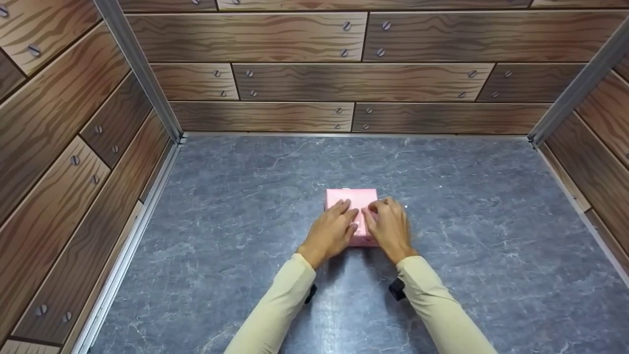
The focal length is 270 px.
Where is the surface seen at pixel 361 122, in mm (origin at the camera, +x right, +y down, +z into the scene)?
(184, -159, 871)

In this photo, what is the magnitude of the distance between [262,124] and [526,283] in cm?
80.3

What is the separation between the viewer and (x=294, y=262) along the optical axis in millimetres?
461

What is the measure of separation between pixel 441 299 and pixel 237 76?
71.0cm

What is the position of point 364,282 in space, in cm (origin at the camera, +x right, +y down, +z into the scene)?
(13.2, 24.3, 58.4)

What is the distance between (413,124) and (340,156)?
10.56 inches

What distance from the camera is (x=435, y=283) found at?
441mm

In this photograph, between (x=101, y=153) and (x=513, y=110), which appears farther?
(x=513, y=110)

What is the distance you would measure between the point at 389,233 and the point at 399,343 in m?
0.209

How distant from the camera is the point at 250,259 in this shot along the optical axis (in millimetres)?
619

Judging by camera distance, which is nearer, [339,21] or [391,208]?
[391,208]

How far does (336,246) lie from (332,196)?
160 millimetres

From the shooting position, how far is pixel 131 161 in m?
0.725

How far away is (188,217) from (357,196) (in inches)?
17.16

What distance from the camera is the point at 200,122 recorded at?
0.905 m

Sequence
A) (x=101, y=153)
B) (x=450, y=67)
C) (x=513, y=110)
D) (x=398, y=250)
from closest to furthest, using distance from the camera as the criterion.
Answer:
1. (x=398, y=250)
2. (x=101, y=153)
3. (x=450, y=67)
4. (x=513, y=110)

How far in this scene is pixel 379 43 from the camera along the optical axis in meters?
0.673

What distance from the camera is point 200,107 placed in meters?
0.859

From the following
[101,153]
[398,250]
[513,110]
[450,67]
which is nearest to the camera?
[398,250]

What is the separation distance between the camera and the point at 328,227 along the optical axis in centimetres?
52.4

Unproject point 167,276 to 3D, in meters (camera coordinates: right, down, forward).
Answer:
(-0.310, 0.238, 0.603)

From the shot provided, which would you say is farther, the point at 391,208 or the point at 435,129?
the point at 435,129

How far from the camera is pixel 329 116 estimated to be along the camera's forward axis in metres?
0.851
